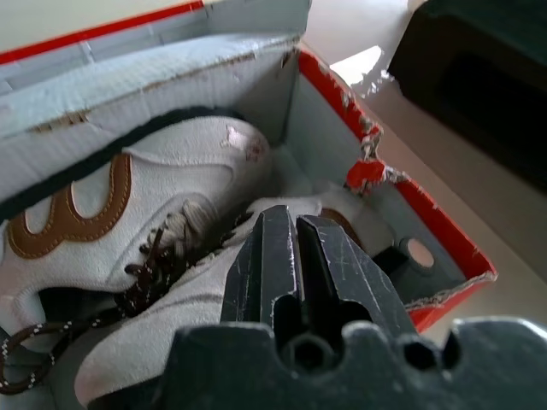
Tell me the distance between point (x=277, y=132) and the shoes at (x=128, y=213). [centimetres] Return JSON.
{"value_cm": 11.5}
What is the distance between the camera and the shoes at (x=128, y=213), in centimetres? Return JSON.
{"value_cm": 14.4}
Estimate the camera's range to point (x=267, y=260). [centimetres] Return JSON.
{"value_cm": 7.2}
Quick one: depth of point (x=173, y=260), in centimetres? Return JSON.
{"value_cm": 15.8}
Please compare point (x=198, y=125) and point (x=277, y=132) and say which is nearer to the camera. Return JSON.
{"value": "point (x=198, y=125)"}
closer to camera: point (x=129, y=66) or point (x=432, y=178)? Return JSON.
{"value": "point (x=129, y=66)"}
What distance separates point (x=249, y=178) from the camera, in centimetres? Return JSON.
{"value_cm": 18.2}
